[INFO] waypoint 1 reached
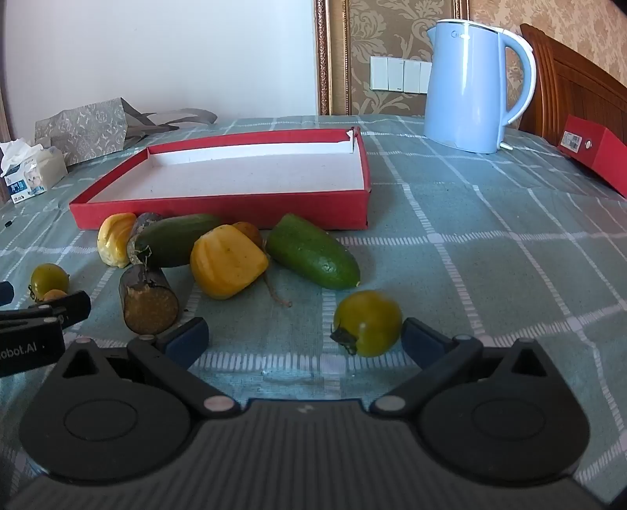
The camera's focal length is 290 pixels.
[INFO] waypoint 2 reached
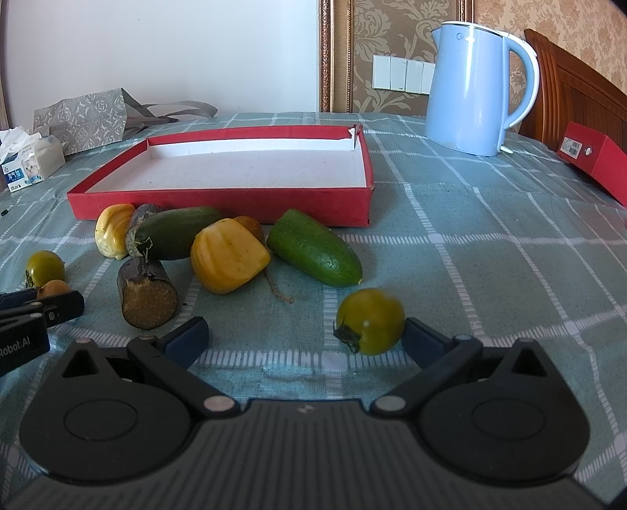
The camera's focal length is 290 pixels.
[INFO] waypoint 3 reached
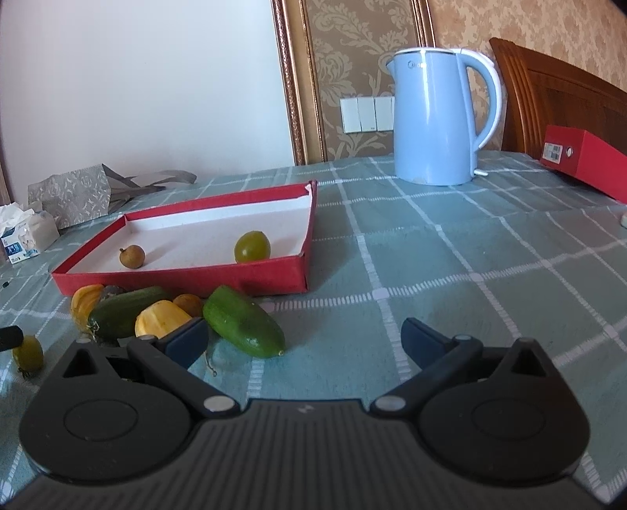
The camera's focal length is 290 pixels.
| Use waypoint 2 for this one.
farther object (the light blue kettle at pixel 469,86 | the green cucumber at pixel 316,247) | light blue kettle |
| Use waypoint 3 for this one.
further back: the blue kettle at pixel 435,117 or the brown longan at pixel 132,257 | blue kettle |
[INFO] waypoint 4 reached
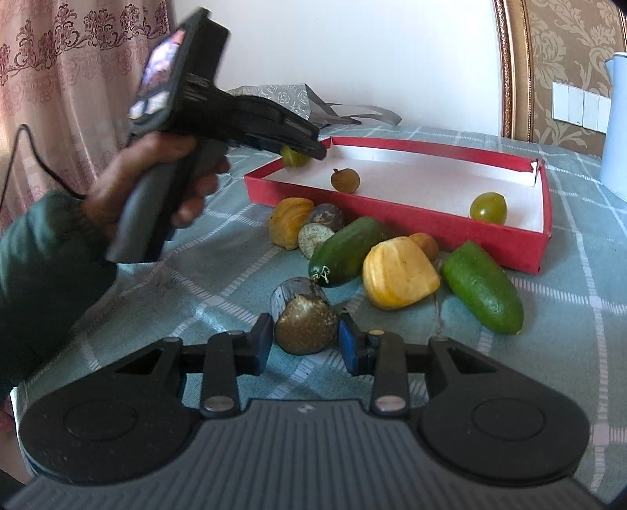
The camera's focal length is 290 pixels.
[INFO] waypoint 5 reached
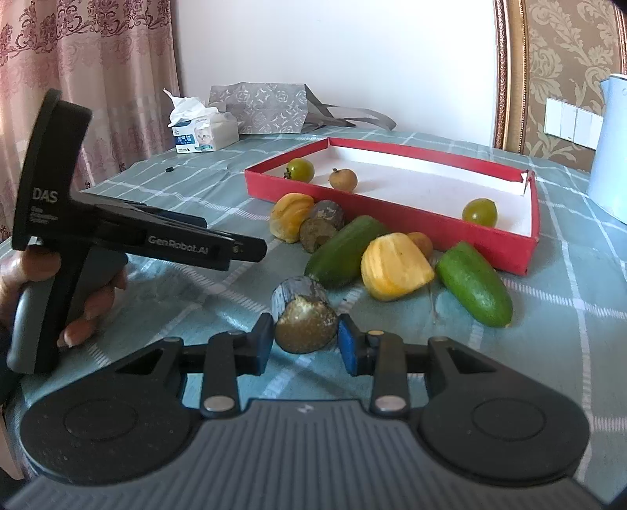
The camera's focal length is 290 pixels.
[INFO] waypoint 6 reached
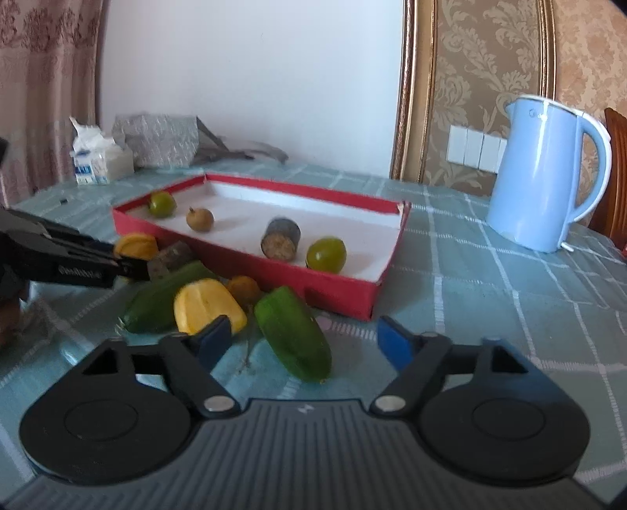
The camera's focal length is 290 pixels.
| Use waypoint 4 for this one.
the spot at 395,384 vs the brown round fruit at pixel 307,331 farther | brown round fruit at pixel 307,331 |
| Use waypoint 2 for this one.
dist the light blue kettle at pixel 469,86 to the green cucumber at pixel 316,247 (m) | 0.424 |
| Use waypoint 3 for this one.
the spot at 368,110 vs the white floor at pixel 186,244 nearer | white floor at pixel 186,244 |
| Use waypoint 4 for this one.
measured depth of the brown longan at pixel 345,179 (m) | 0.307 |
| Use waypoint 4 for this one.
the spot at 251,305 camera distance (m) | 0.203 |
